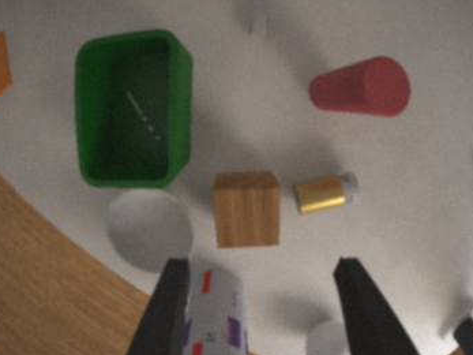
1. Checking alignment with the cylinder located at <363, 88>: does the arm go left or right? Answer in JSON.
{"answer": "right"}
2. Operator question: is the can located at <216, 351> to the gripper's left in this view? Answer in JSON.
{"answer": true}
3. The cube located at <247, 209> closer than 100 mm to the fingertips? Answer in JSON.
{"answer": true}
